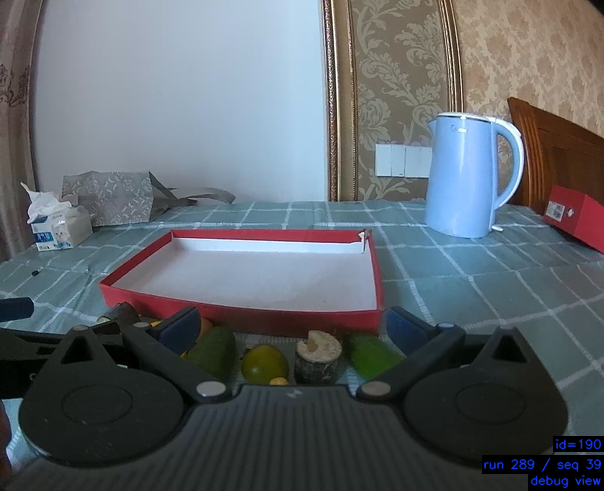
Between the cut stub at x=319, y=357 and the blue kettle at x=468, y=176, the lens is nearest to the cut stub.
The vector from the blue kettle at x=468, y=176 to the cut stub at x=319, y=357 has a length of 44.7cm.
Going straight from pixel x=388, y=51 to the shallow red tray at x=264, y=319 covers 76.4cm.
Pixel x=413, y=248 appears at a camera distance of 43.1cm.
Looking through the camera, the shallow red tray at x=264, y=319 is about 24.4cm away.
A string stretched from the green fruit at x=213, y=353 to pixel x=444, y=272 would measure 31.8cm.
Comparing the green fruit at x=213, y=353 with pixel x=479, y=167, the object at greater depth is pixel x=479, y=167.
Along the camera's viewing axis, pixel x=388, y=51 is 62.6cm out.
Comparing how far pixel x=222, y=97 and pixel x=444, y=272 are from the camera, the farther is pixel x=222, y=97.
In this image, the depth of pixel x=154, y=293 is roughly 32.2cm.
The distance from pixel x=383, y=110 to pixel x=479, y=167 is 35.3cm.
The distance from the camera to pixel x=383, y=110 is 68.9cm.
